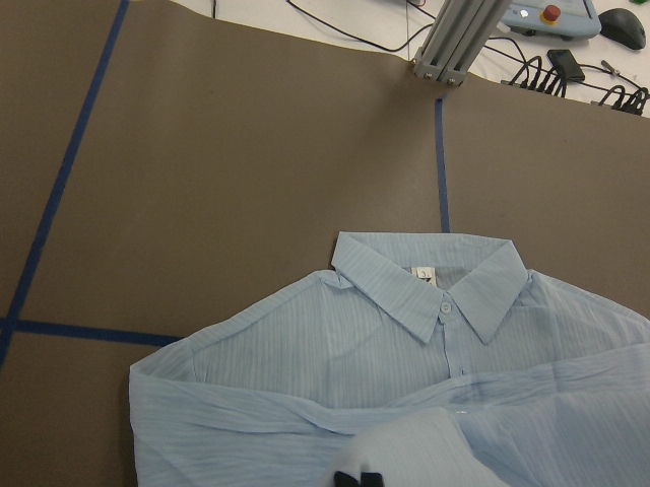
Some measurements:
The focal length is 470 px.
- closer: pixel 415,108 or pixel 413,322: Pixel 413,322
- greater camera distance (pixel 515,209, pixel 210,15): Pixel 210,15
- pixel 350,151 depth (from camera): 546 millimeters
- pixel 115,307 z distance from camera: 414 millimeters
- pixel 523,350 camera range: 485 millimeters
